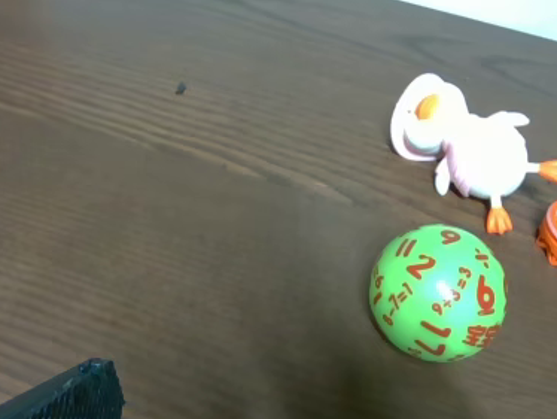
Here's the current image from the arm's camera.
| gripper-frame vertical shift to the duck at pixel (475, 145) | Down: 28 mm |
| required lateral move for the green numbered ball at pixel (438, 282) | Right |
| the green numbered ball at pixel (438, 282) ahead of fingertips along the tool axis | 105 mm |
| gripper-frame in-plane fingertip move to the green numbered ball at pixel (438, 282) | Right: 42 mm; down: 46 mm |
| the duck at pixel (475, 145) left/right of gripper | Right |
